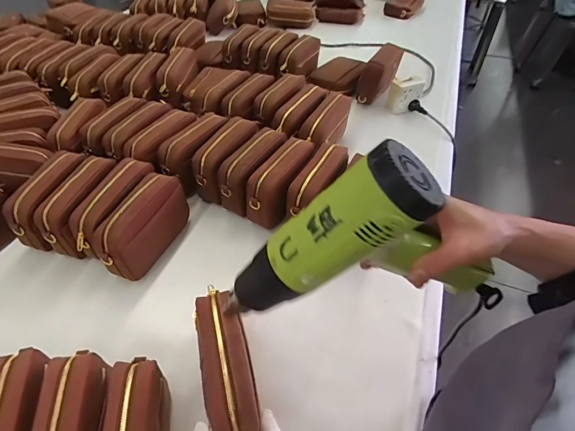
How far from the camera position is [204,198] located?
29.98 inches

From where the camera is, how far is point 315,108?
830mm

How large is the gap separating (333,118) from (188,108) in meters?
0.390

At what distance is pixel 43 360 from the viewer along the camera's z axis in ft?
1.473

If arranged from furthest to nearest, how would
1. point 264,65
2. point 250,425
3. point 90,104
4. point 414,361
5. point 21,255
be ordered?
point 264,65, point 90,104, point 21,255, point 414,361, point 250,425

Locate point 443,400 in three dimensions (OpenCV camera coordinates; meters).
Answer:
(0.118, 0.141, 0.279)

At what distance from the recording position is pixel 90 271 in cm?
64.2

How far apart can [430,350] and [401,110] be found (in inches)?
26.87

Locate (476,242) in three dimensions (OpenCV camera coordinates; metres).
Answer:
(0.164, 0.024, 0.322)

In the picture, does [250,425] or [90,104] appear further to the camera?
[90,104]

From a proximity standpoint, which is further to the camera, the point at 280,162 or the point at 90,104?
the point at 90,104

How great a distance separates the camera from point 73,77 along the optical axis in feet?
2.846

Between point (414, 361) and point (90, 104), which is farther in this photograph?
point (90, 104)

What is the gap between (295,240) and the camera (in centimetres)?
31.9

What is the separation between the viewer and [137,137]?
718 mm

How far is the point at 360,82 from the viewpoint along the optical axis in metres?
0.978

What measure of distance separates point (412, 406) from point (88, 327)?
1.750 ft

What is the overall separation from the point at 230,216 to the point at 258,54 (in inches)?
21.06

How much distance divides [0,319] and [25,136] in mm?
370

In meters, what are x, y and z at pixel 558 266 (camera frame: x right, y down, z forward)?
(0.255, 0.048, 0.354)

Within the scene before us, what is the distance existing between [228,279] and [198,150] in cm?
26.6

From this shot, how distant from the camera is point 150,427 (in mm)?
401

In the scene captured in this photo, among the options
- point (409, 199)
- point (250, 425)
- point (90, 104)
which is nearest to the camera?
point (409, 199)
